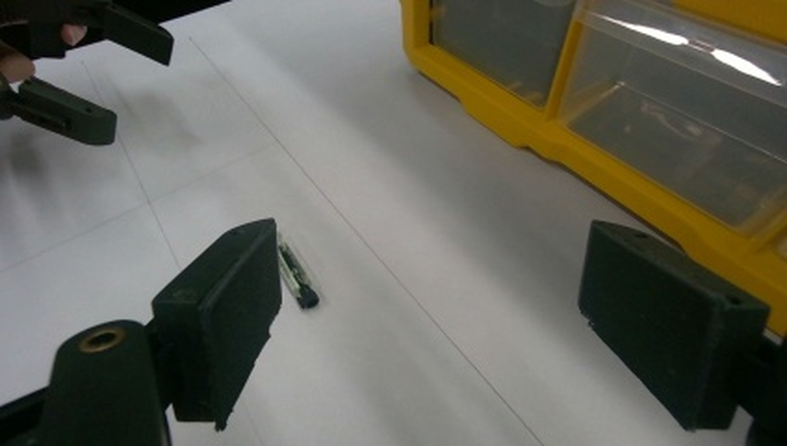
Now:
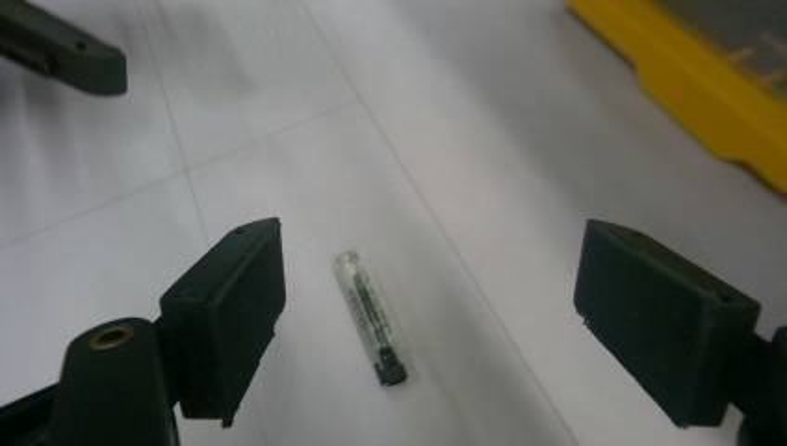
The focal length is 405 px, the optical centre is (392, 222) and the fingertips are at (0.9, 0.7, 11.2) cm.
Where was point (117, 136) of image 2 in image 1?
[92, 184]
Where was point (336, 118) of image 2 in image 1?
[262, 155]
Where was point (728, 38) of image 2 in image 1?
[505, 76]
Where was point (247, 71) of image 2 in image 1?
[194, 131]
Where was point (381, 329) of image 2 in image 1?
[298, 274]
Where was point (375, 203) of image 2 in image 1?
[293, 204]
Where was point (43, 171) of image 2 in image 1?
[33, 214]
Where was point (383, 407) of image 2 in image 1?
[304, 325]
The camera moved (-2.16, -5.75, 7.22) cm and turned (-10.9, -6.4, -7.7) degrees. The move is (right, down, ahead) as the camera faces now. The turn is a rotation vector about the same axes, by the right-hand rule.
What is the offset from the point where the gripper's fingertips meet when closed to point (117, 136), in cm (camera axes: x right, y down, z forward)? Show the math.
In image 1: (92, 184)
Lens distortion: small
Without the rotation = (92, 184) rotated by (10.9, 6.4, 7.7) degrees = (158, 73)
Parallax in y = 73 − 136 = -63 px
Pixels from centre = 73 − 222 = -149 px
Depth = (focal length × move down − pixels from centre × move ahead) / parallax = (405 × (-5.75) − (-149) × 7.22) / (-63) = (-2328.75 − (-1075.78)) / (-63) = -1252.97 / (-63) = 19.9 cm
Right of the camera ≈ -13.7 cm
Down from the camera ≈ -4.2 cm
Offset = (right, down, depth) − fingertips = (-13.7, -4.2, 19.9) − (0.9, 0.7, 11.2) = (-14.6, -4.9, 8.7) cm
Would the fingertips close on that exact spot? no
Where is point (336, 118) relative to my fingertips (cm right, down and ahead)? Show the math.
In image 1: (262, 155)
Lens distortion: small
Without the rotation = (262, 155) rotated by (10.9, 6.4, 7.7) degrees = (320, 61)
Parallax in y = 61 − 118 = -57 px
Pixels from centre = 61 − 222 = -161 px
Depth = (focal length × move down − pixels from centre × move ahead) / parallax = (405 × (-5.75) − (-161) × 7.22) / (-57) = (-2328.75 − (-1162.42)) / (-57) = -1166.33 / (-57) = 20.5 cm
Right of the camera = (x − centre x) × depth / focal length = (336 − 392) × 20.5 / 405 = -2.8 cm
Down from the camera = (y − centre y) × depth / focal length = (118 − 222) × 20.5 / 405 = -5.3 cm
Offset = (right, down, depth) − fingertips = (-2.8, -5.3, 20.5) − (0.9, 0.7, 11.2) = (-3.7, -6.0, 9.3) cm
Would the fingertips close on that exact spot? no
